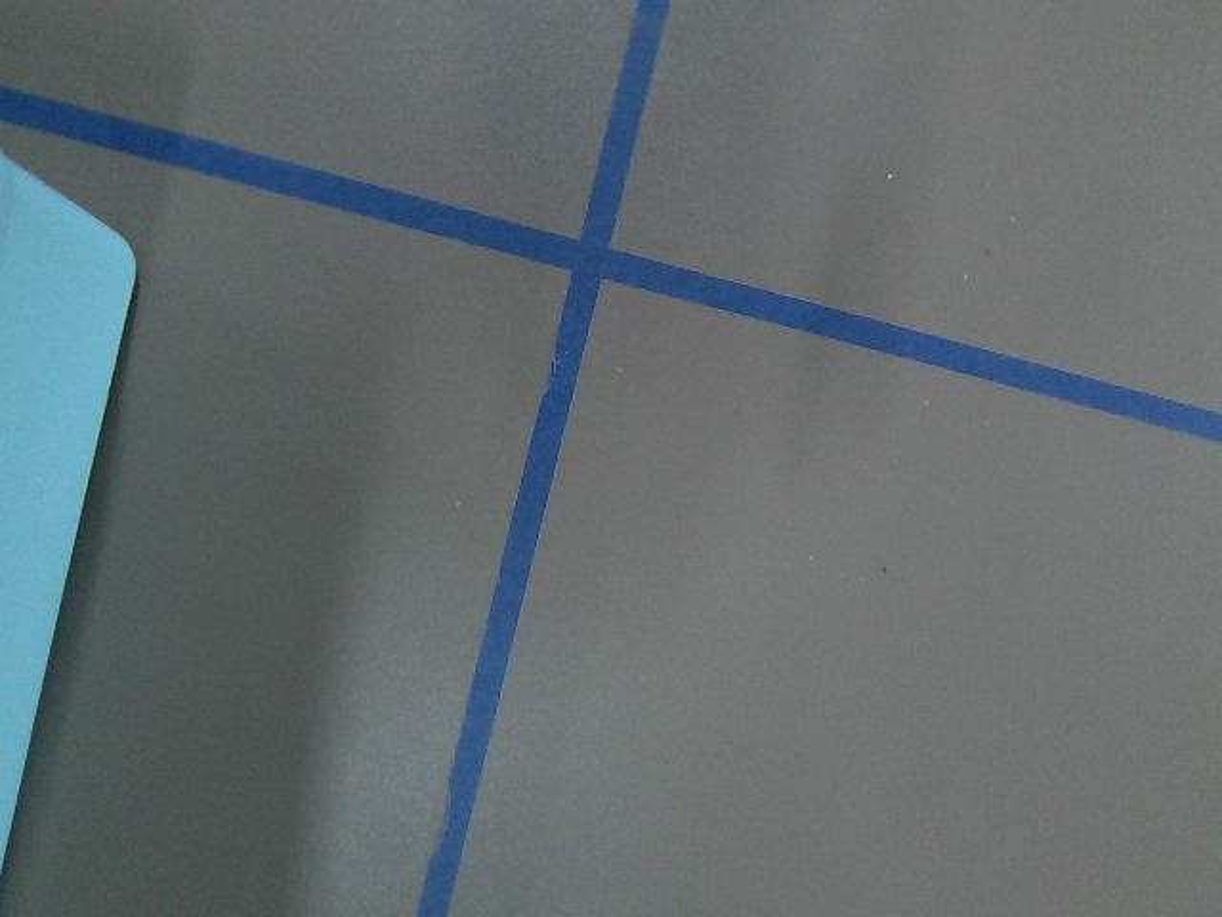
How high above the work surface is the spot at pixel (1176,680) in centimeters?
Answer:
0.0cm.
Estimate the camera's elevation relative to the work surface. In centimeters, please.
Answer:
29.6cm.
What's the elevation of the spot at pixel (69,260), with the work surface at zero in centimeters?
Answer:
5.3cm.
